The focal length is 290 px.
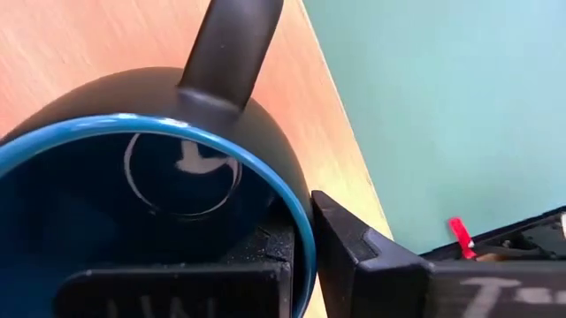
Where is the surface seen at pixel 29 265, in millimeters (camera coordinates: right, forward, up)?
(-85, 97, -36)

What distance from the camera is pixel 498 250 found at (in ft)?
1.097

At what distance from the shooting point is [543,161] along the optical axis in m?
0.322

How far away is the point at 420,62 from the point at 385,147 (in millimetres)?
95

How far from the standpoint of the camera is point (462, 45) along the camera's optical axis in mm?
290

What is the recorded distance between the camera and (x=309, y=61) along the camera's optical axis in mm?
162

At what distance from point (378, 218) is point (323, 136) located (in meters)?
0.068

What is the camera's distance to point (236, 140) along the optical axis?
0.223ft

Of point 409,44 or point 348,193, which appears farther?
point 409,44

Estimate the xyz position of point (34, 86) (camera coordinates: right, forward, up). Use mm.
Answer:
(-145, 167, 43)

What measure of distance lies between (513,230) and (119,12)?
1.437 feet

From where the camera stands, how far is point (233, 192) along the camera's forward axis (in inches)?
5.48

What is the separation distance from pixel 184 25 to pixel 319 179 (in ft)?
0.390

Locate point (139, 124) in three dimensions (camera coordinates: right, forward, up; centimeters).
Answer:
(-3.0, 6.1, 0.7)

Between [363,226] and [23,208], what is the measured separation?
10.7 cm

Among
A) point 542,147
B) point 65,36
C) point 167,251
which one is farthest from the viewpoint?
point 542,147

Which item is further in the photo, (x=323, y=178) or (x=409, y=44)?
(x=409, y=44)

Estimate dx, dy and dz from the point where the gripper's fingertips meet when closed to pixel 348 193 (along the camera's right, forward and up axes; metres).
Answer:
(0.032, 0.075, -0.004)

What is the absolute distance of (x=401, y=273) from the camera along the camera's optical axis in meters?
0.040

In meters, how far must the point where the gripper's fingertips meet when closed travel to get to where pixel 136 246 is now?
0.079

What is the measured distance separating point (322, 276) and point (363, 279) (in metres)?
0.033

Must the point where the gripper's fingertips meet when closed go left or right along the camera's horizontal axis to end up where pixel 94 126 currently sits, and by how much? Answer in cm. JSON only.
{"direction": "left", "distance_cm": 5.0}

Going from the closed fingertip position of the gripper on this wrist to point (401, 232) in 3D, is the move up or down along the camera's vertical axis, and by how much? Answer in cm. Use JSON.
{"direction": "down", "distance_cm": 7.3}

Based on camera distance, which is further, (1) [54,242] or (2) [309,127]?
(2) [309,127]

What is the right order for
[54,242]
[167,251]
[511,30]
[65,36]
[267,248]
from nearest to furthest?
[267,248] → [54,242] → [167,251] → [65,36] → [511,30]

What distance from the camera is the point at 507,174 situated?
32.8cm

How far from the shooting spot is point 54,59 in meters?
0.163
